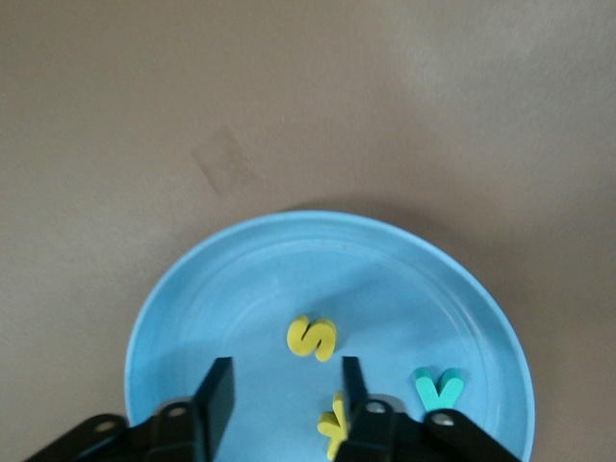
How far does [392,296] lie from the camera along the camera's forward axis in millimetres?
180

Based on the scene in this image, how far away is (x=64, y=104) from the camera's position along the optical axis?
196 mm

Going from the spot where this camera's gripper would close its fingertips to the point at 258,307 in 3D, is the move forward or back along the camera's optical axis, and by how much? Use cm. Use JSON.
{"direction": "forward", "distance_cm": 2.8}

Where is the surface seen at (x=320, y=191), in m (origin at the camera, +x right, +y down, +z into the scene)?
(0.005, -0.022, 0.185)

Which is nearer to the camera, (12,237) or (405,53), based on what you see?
(405,53)

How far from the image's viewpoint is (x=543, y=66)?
16.3 centimetres

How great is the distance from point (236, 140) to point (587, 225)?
0.562 ft

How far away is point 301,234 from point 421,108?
81mm

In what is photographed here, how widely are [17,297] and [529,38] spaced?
30.2 cm

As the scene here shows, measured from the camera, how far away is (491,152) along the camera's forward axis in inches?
6.74

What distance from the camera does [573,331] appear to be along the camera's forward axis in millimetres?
179

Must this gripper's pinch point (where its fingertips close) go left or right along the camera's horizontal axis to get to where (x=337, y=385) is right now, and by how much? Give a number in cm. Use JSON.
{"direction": "right", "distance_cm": 2.4}

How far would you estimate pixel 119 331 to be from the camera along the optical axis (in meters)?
0.213

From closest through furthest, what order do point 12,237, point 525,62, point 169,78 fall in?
point 525,62
point 169,78
point 12,237

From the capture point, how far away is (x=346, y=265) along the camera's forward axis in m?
0.179

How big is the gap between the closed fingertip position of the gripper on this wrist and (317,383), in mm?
38

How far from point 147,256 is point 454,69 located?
181 mm

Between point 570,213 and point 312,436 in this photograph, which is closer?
point 570,213

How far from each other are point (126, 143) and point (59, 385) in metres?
0.154

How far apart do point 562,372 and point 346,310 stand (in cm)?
11.1

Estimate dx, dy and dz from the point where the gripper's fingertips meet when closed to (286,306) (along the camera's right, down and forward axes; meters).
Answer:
(-0.002, -0.026, 0.027)

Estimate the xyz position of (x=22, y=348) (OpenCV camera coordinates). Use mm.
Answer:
(-175, 69, 225)

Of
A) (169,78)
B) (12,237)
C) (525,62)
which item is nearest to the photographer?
(525,62)

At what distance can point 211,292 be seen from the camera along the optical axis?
190 mm

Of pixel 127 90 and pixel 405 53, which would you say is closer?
pixel 405 53

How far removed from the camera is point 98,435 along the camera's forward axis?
4.03 inches

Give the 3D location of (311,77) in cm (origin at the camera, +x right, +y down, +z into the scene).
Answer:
(0.0, -7.5, 17.7)
